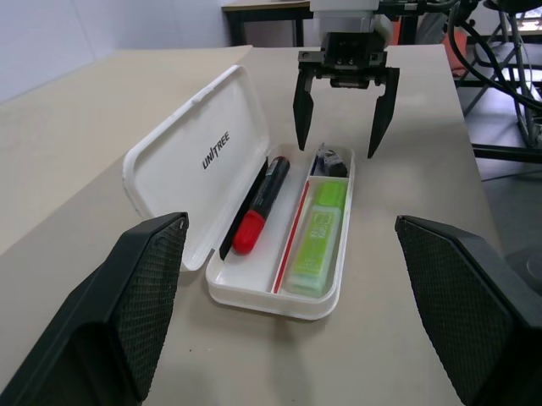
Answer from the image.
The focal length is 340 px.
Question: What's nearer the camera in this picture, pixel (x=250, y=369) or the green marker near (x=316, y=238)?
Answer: pixel (x=250, y=369)

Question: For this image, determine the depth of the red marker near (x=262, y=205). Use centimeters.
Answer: 28.0 centimeters

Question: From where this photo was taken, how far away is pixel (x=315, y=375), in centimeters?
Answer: 18.7 centimeters

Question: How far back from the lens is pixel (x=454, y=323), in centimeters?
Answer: 7.1 centimeters

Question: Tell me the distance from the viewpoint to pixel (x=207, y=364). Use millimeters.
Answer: 196 millimeters

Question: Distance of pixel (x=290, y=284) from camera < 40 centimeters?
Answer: yes

